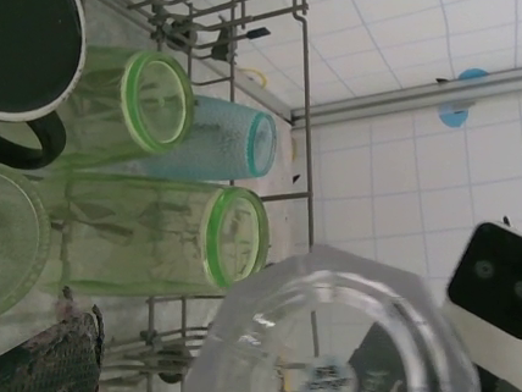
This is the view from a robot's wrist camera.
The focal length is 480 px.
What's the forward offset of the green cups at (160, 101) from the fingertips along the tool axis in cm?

21.6 centimetres

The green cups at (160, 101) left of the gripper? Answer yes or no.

yes

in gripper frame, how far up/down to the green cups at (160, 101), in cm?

2.6 centimetres down

